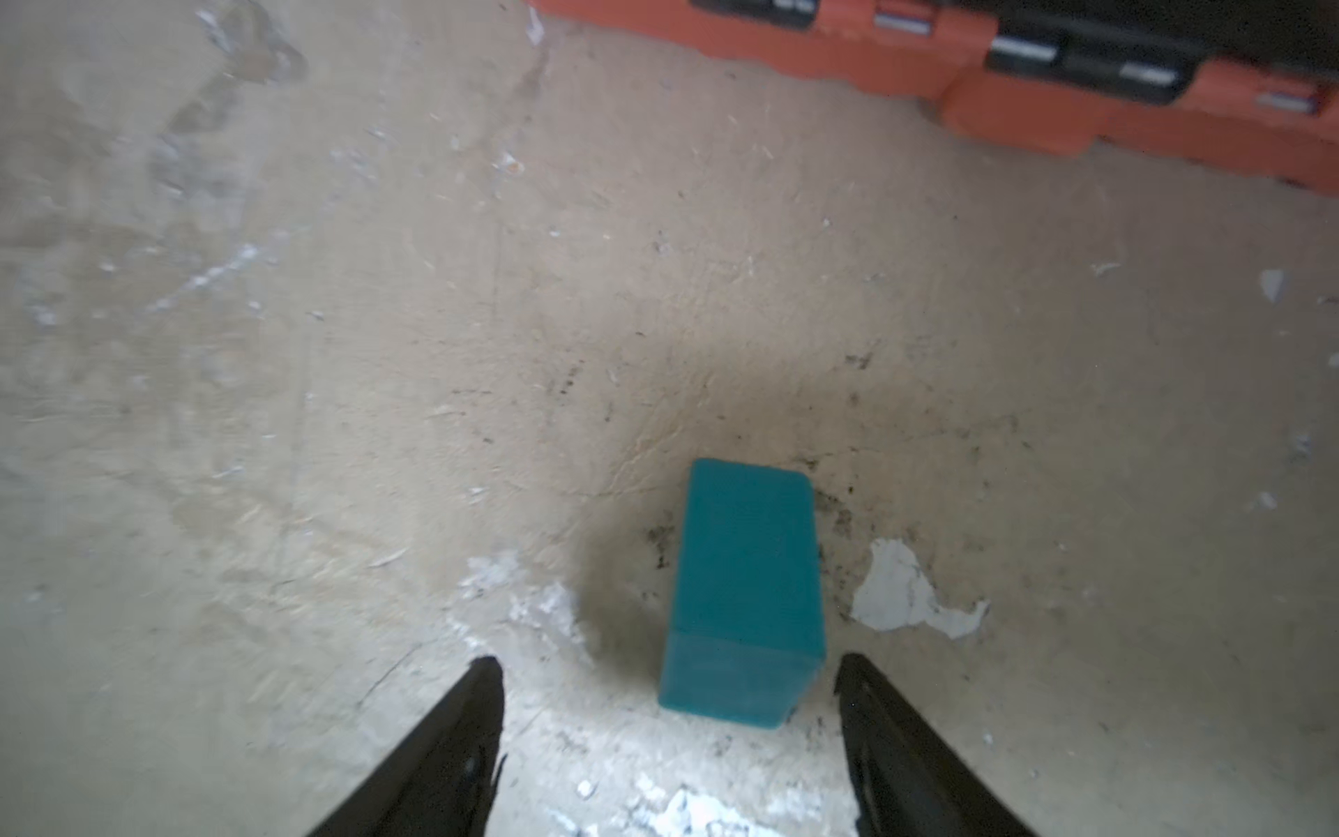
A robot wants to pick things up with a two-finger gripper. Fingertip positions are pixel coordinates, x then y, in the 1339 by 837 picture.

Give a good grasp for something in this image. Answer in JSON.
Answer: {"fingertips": [[627, 578], [854, 620]]}

